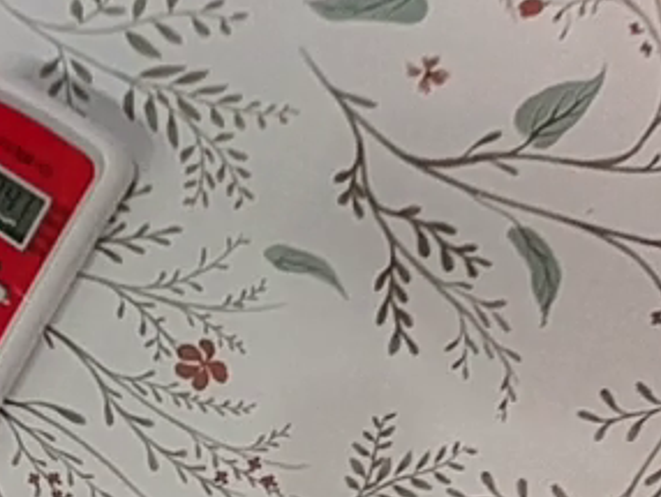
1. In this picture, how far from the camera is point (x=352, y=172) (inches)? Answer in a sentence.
Along the camera's viewing axis, point (x=352, y=172) is 8.5 inches out.
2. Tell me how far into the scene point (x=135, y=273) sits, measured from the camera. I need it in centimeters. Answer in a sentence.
The distance between the lens and point (x=135, y=273) is 21.4 centimeters.
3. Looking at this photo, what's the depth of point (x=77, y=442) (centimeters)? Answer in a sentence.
Looking through the camera, point (x=77, y=442) is about 21.1 centimeters away.
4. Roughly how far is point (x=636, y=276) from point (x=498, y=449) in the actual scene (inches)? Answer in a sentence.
Point (x=636, y=276) and point (x=498, y=449) sit about 2.5 inches from each other.
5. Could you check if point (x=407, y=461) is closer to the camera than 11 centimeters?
No
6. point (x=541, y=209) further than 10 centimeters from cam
Yes
